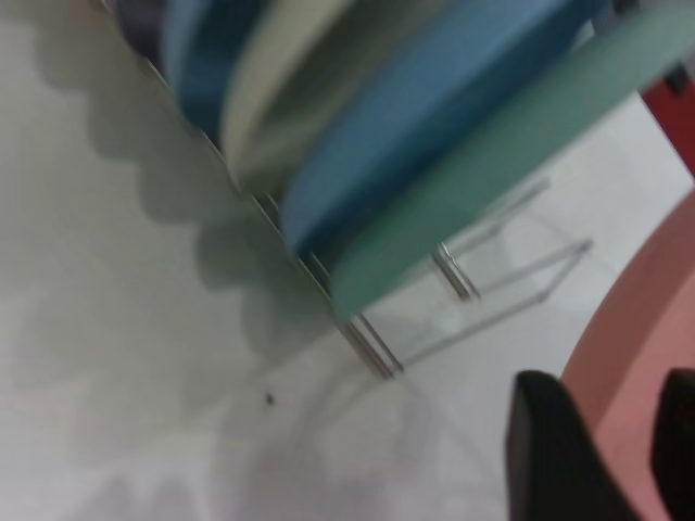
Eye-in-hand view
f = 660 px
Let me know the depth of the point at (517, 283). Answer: 17.6 inches.
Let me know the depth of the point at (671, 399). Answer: 4.8 inches.
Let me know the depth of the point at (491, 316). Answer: 16.7 inches.
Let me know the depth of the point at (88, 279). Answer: 11.7 inches.
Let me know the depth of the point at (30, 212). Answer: 11.5 inches.
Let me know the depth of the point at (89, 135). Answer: 12.5 inches.
